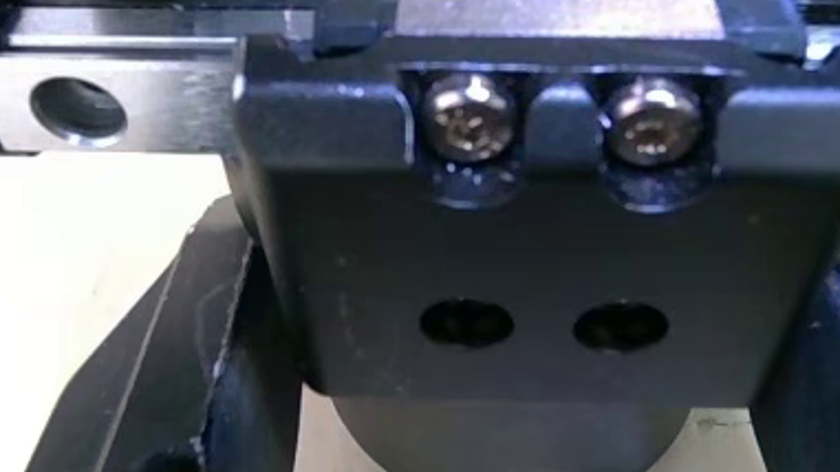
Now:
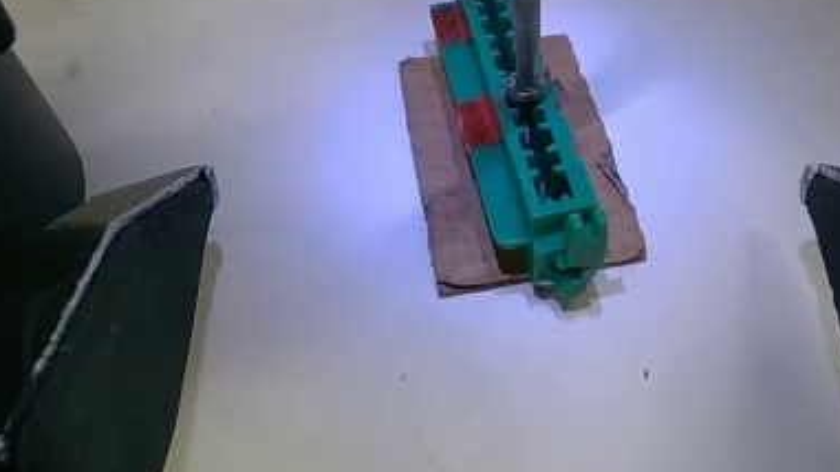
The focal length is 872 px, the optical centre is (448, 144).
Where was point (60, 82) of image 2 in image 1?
hidden
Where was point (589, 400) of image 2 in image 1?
out of view
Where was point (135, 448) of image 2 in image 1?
on the gripper
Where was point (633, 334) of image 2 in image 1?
out of view
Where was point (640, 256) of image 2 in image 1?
out of view
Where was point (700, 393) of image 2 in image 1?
out of view
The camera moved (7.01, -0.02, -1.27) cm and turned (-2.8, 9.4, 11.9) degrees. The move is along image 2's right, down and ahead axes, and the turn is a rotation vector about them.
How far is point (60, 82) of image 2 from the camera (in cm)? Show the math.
Match in image 1: hidden, so can't triangulate
Depth ≈ 13.6 cm
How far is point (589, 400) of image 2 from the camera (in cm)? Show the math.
Match in image 1: out of view, so can't triangulate
Depth ≈ 9.8 cm
